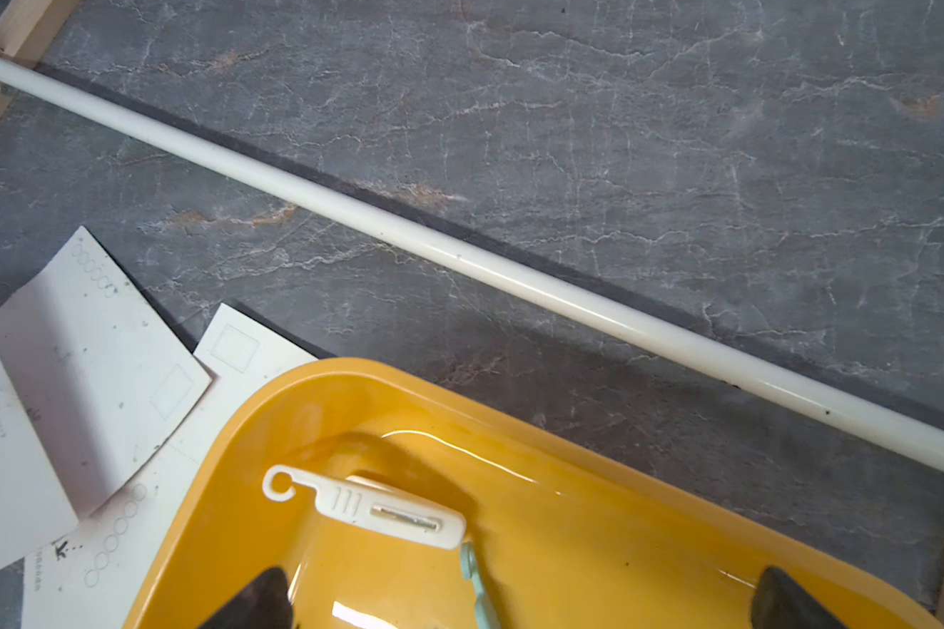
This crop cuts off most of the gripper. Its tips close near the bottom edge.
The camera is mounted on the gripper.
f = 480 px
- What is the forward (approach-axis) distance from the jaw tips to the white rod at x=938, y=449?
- 7.1 centimeters
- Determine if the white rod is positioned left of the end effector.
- no
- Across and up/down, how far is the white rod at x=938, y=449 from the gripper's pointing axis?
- right by 14.7 centimeters and down by 2.4 centimeters
